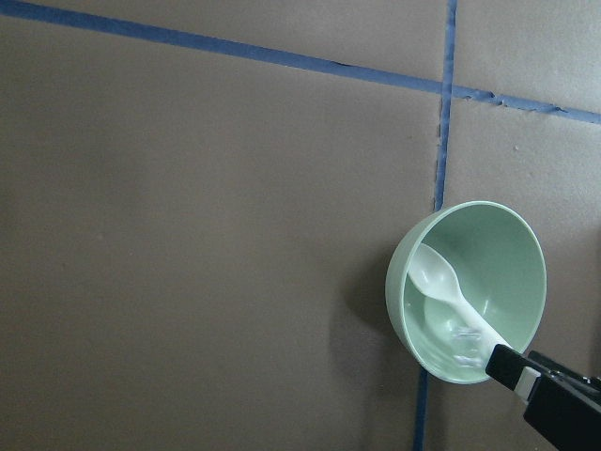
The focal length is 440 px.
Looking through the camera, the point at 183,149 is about thirty centimetres away.
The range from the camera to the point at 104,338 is twenty-eight centimetres.
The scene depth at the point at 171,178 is twenty-nine centimetres.
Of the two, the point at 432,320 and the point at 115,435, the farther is the point at 432,320.
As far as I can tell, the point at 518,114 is thirty-nine centimetres from the camera.
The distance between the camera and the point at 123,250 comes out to twenty-nine centimetres.
